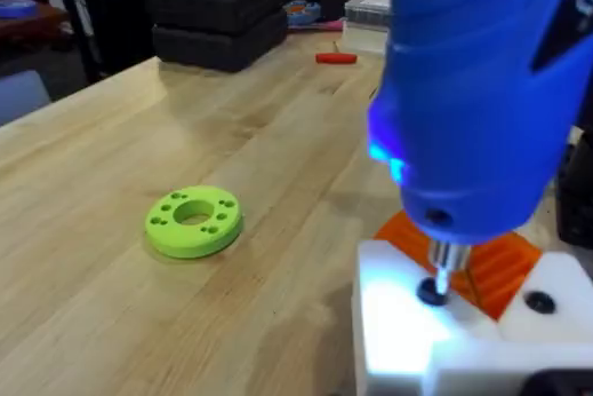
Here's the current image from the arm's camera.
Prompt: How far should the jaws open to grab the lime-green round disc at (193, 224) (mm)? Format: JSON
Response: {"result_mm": 85}

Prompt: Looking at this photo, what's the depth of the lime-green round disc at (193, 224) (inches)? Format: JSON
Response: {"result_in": 16.2}

